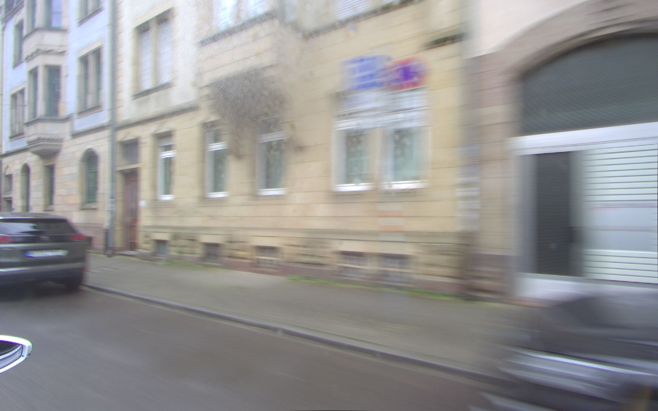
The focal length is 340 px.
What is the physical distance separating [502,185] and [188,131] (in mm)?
8480

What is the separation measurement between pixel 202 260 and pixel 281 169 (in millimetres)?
3382

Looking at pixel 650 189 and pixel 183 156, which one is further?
pixel 183 156

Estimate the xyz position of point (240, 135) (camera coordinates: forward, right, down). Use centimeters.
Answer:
(862, -227, -189)

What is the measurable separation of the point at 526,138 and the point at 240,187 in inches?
254

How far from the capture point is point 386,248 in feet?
21.4

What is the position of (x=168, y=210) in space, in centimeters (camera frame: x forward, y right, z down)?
(1037, -495, -3)

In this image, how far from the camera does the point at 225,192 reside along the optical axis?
31.0ft

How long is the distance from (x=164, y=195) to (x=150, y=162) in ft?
3.70

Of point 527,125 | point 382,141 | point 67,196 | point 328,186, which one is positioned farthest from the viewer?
point 67,196

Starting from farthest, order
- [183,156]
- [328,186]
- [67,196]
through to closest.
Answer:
[67,196]
[183,156]
[328,186]

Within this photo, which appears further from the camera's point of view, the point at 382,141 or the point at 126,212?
the point at 126,212

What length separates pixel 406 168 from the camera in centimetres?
700

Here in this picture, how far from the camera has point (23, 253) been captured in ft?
18.9

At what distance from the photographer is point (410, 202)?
6.32 metres

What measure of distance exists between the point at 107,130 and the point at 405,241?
1203 centimetres

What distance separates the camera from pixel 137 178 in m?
11.8

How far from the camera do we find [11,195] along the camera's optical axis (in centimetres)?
1781

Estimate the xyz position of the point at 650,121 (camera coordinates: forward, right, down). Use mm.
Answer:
(4725, 4510, -1226)

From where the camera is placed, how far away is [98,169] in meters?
13.4

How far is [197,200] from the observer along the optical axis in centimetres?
964

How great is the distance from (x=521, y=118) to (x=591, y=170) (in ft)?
4.11
